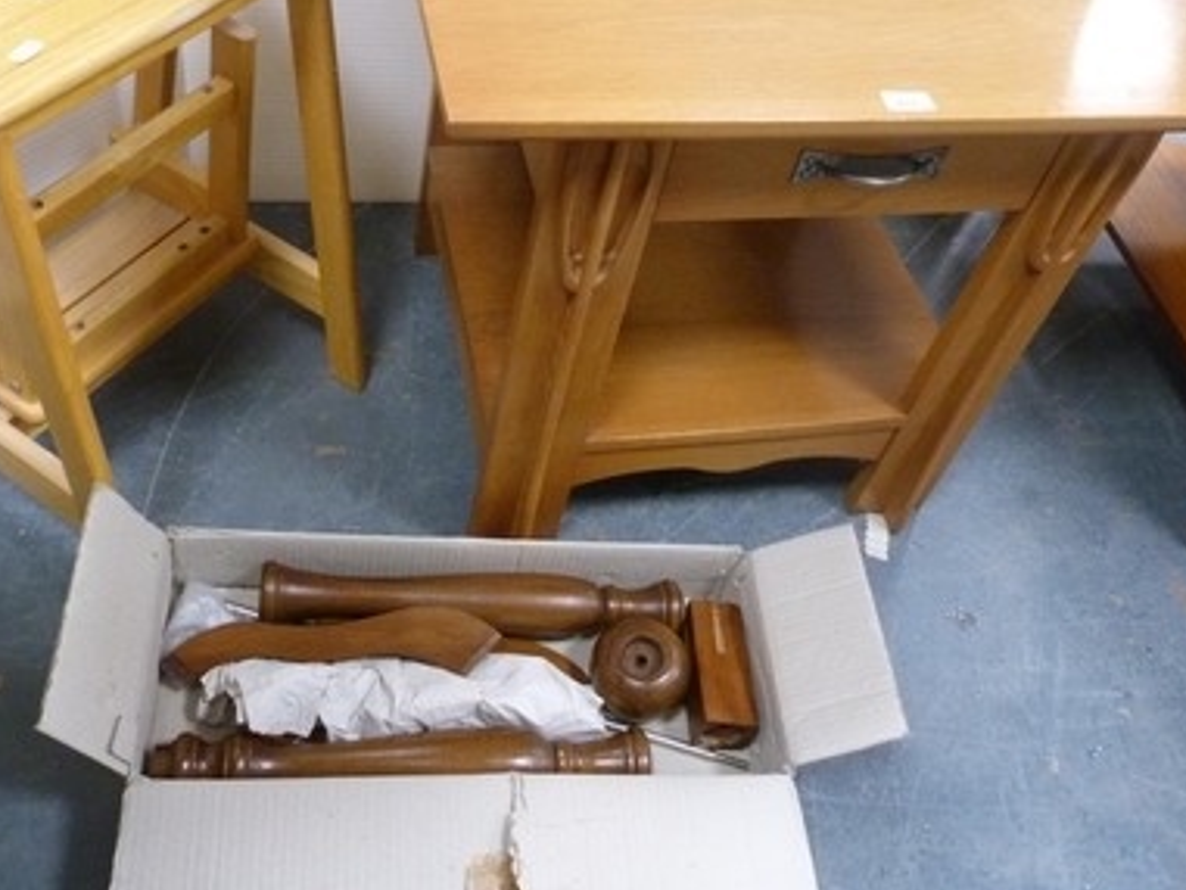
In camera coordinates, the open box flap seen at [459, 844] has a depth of 106 cm.
